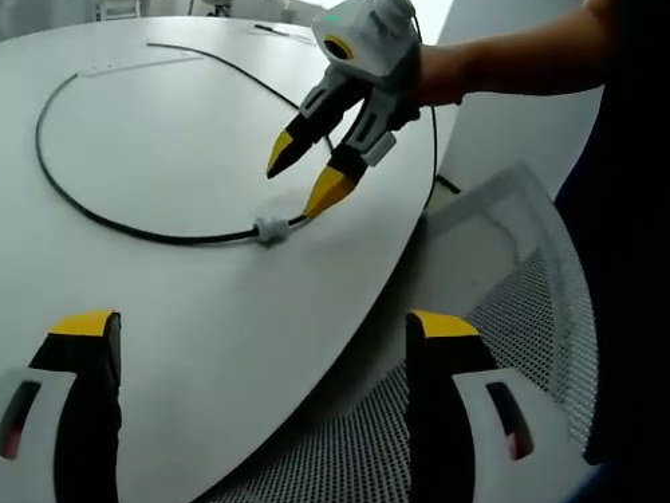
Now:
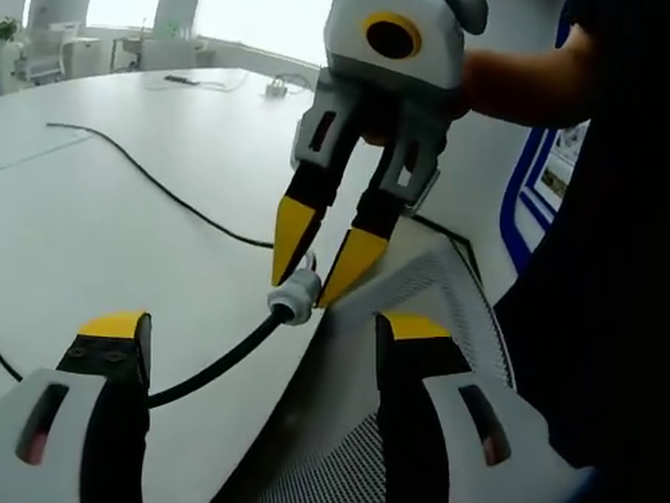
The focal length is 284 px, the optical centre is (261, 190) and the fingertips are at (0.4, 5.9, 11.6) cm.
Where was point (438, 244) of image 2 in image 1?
[516, 164]
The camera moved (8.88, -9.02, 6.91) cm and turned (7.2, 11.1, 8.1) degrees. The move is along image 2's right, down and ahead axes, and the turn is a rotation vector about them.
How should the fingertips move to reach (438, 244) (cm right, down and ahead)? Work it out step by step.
Same point in image 1: (516, 164)
Lens distortion: too large to triangulate
Depth ≈ 23.4 cm
Right of the camera ≈ 17.2 cm
Down from the camera ≈ 5.3 cm
Offset = (right, down, depth) − fingertips = (17.2, 5.3, 23.4) − (0.4, 5.9, 11.6) = (16.8, -0.6, 11.8) cm
Would closing now pinch that exact spot? no
